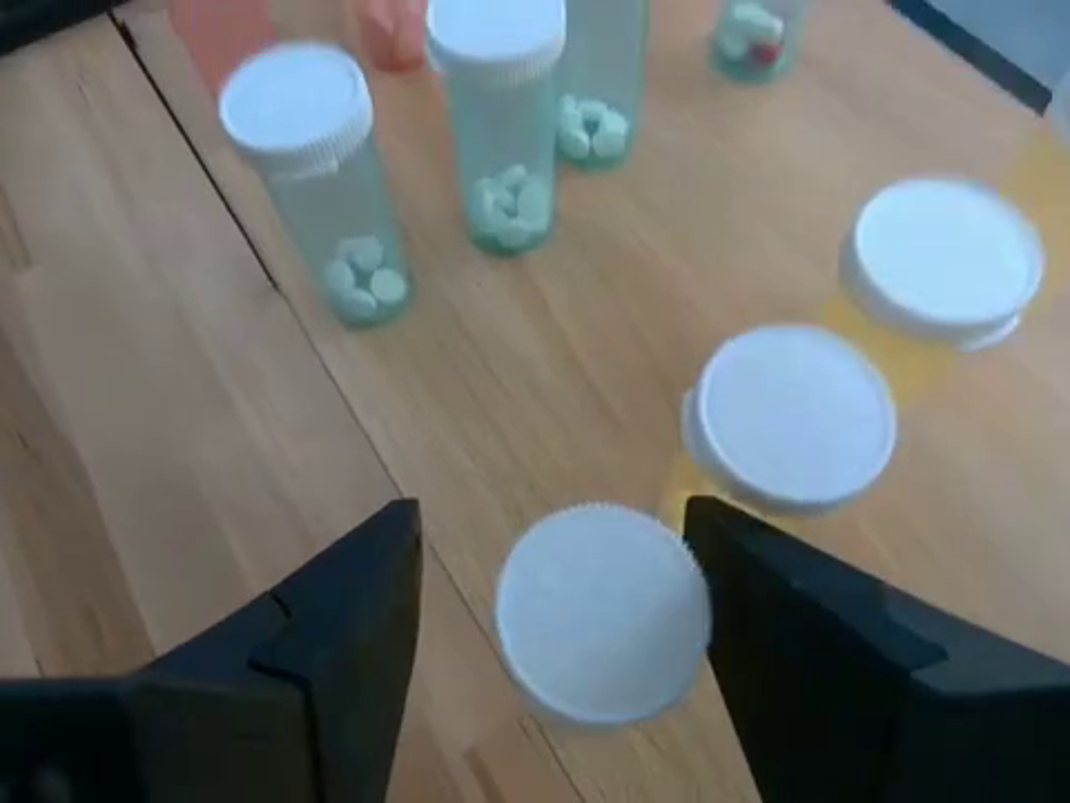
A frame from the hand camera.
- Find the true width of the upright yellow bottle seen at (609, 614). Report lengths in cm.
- 2.5 cm
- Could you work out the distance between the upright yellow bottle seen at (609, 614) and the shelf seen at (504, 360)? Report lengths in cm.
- 9.4 cm
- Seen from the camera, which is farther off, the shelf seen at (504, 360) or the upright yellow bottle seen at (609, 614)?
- the shelf
